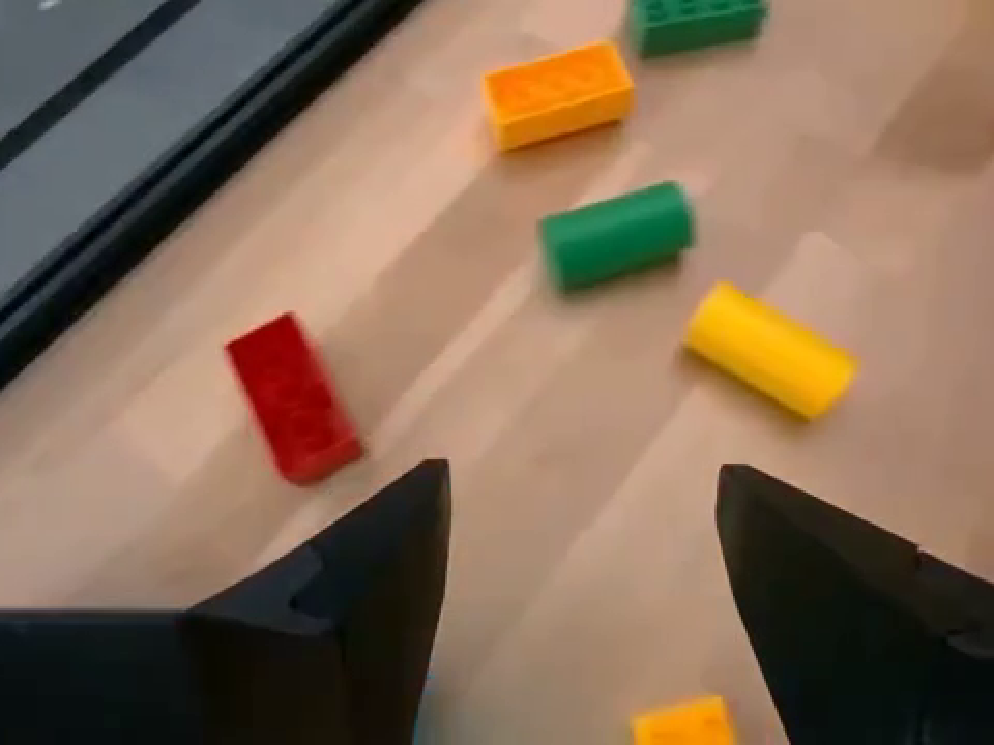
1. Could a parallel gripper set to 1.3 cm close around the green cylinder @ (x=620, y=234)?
no
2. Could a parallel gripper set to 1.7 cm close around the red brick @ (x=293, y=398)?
no
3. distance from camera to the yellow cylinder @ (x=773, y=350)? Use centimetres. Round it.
25
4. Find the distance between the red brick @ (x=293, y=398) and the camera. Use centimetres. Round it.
27
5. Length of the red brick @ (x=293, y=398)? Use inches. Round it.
3
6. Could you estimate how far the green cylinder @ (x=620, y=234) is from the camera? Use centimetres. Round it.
28
